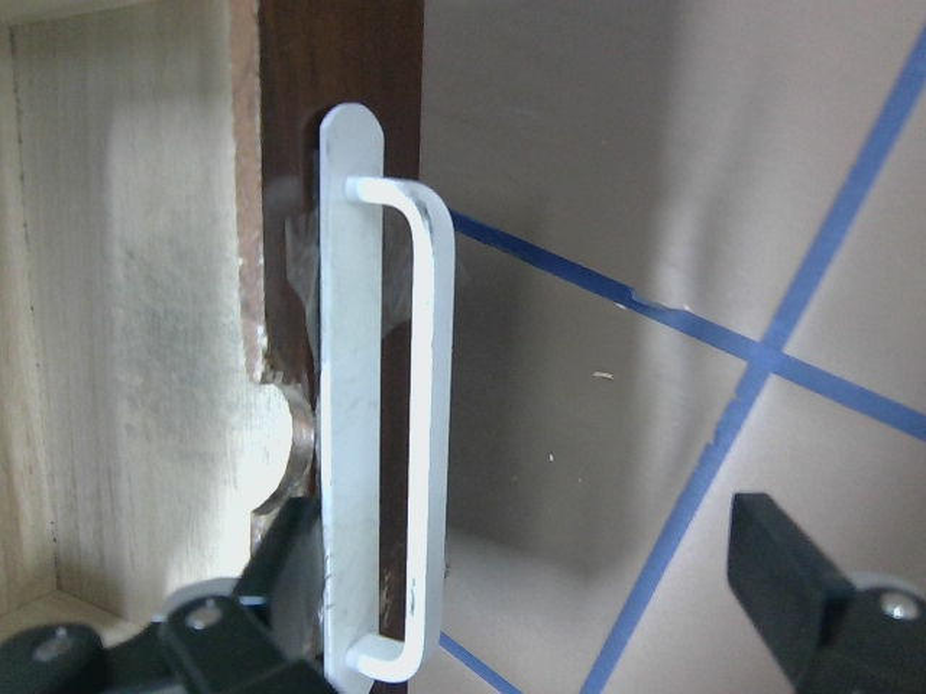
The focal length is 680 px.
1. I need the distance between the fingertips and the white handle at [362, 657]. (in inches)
4.1 inches
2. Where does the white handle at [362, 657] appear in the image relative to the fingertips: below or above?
below
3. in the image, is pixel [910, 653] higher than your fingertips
no
